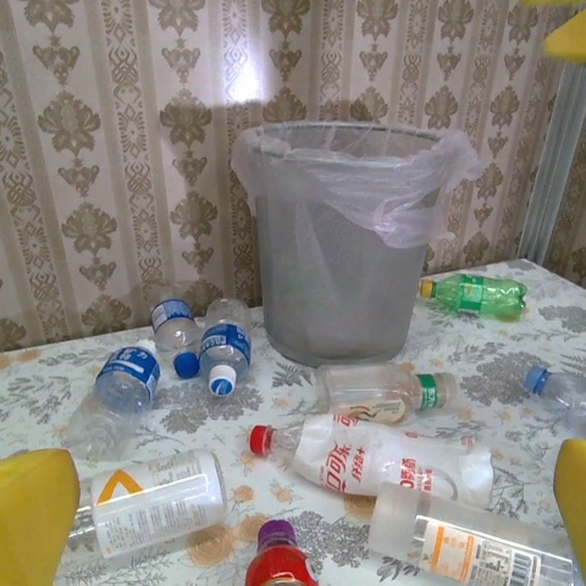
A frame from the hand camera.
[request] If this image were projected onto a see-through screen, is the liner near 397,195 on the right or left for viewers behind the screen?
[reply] left
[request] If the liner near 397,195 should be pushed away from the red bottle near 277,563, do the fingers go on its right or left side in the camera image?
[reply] left
